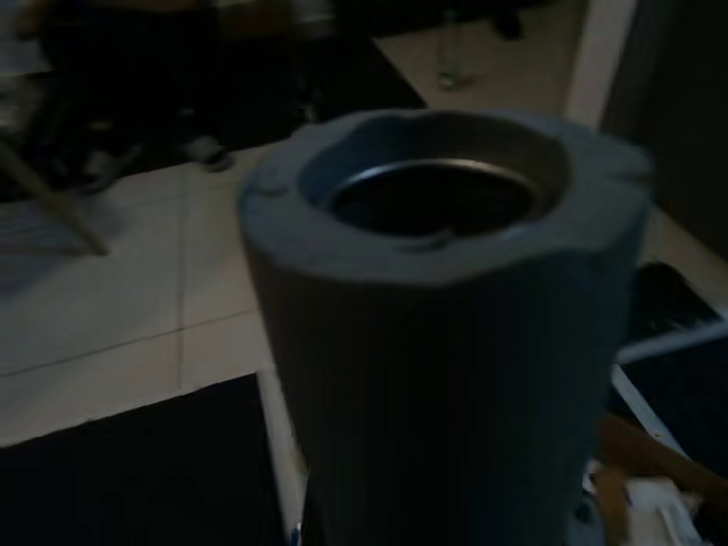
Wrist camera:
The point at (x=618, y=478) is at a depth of 63 cm.
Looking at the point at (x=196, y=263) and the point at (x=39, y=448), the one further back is the point at (x=196, y=263).
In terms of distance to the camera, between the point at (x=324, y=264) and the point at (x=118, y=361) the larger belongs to the point at (x=118, y=361).
